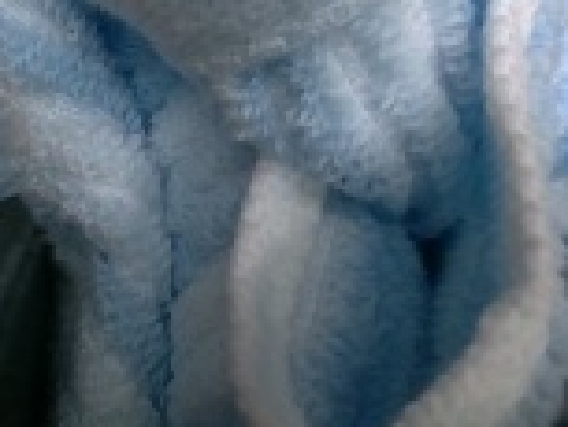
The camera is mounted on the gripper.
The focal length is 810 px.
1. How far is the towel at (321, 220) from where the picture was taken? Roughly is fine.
8 cm
